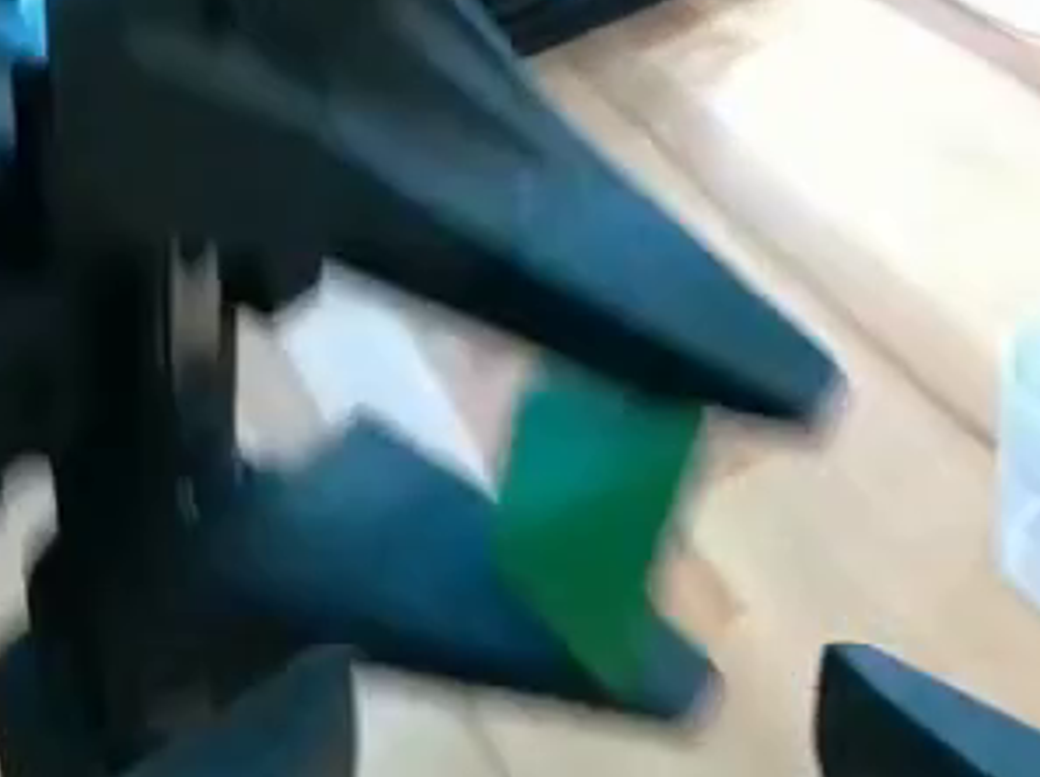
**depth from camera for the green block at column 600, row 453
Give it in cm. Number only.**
12.4

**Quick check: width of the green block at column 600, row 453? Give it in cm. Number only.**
2.0

